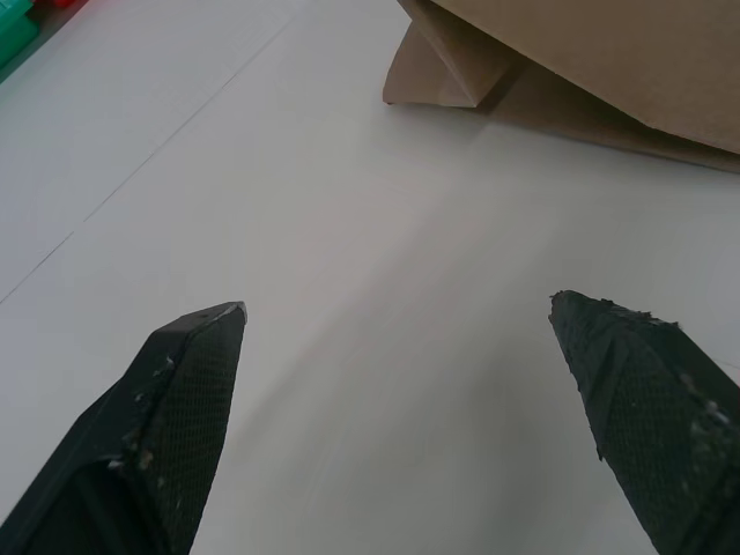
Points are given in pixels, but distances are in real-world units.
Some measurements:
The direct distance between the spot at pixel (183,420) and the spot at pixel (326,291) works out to 120 mm.
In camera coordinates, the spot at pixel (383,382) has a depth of 161 mm.
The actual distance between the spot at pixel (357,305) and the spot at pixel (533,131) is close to 100 mm.
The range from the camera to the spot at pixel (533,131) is 185 mm.
